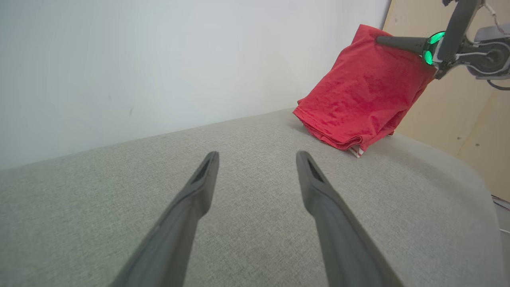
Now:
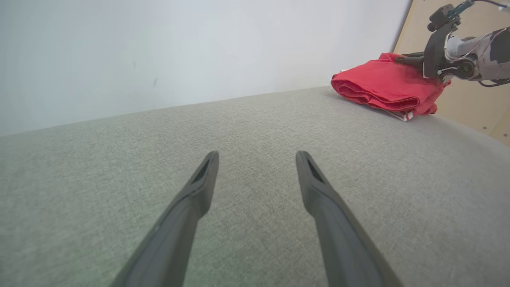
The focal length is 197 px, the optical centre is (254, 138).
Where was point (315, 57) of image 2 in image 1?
[287, 85]
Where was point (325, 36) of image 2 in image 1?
[296, 66]
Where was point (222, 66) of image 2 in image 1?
[195, 96]
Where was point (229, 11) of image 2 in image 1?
[201, 48]
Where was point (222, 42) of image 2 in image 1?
[195, 75]
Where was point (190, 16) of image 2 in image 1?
[163, 54]
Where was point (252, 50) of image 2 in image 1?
[225, 81]
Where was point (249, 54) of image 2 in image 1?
[222, 85]
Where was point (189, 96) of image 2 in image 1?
[164, 125]
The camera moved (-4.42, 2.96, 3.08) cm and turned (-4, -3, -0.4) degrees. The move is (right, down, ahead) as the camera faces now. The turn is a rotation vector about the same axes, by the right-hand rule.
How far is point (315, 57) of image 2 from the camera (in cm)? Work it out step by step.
Match in image 1: (287, 85)
Lens distortion: small
Corrected for the turn = (287, 85) rotated by (4, 3, 0.4) degrees = (299, 70)
Parallax in x = 299 - 315 = -16 px
Pixels from centre = 299 - 254 = 45 px
Depth = (focal length · move right - pixels from centre · move ahead) / parallax = (197 · (-4.42) - 45 · 3.08) / (-16) = (-870.74 - 138.6) / (-16) = -1009.34 / (-16) = 63.1 cm
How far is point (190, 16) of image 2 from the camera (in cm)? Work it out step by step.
Match in image 1: (163, 54)
Lens distortion: small
Corrected for the turn = (163, 54) rotated by (4, 3, 0.4) degrees = (173, 39)
Parallax in y = 39 - 16 = 23 px
Pixels from centre = 39 - 138 = -99 px
Depth = (focal length · move down - pixels from centre · move ahead) / parallax = (197 · 2.96 - (-99) · 3.08) / 23 = (583.12 - (-304.92)) / 23 = 888.04 / 23 = 38.6 cm
